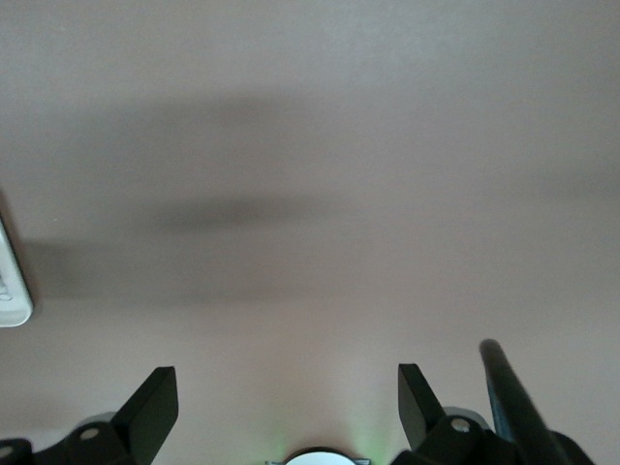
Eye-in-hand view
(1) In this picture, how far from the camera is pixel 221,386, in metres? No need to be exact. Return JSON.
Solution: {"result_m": 0.59}
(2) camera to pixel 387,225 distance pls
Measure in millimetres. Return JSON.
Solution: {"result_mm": 482}
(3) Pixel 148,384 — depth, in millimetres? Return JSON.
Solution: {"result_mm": 132}
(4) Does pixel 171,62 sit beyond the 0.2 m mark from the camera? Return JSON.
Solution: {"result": true}
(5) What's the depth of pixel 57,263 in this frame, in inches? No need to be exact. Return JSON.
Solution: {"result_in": 20}
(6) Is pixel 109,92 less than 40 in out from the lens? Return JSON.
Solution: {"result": true}
